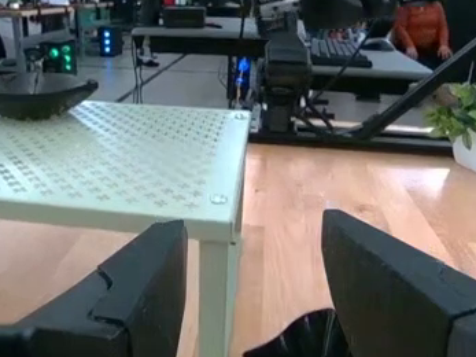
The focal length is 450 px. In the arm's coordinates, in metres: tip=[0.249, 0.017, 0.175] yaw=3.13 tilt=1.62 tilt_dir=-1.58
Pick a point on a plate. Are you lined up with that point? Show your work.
Plate: pixel (28, 99)
Where the gripper would land if lowered vertically: below the picture
Gap right in the picture ≈ -0.156 m
Gap up in the picture ≈ 0.253 m
Picture right, in the arm's axes = (cos(yaw), sin(yaw)) = (cos(3.13), sin(3.13)) = (-1.000, 0.012)
Picture up, in the arm's axes = (-sin(yaw), cos(yaw)) = (-0.012, -1.000)
Move = gap right × picture right + gap up × picture up = -0.156 × (-1.000, 0.012) + 0.253 × (-0.012, -1.000) = (0.153, -0.255) m
New position = tip + move = (0.249, 0.017) + (0.153, -0.255) = (0.402, -0.238) m
Distance to move = √(0.153² + (-0.255)²) = 0.297 m
Lined up (within 0.02 m)? 0.297 ≥ 0.02, so no
